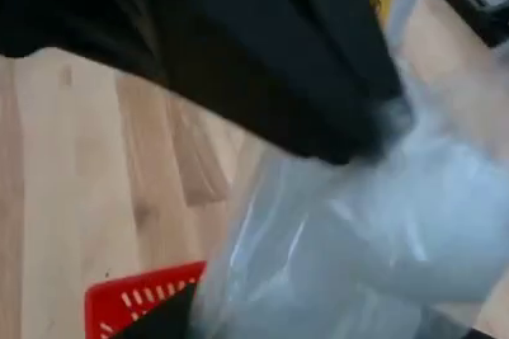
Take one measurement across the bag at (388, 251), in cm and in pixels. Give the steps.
Actual size ≈ 4.1 cm
Endpoints: (258, 167), (479, 310)
Size in pixels = √((479 - 258)² + (310 - 167)²) = 263 px
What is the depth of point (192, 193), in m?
0.347
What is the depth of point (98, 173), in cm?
35.8
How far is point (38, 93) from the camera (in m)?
0.411
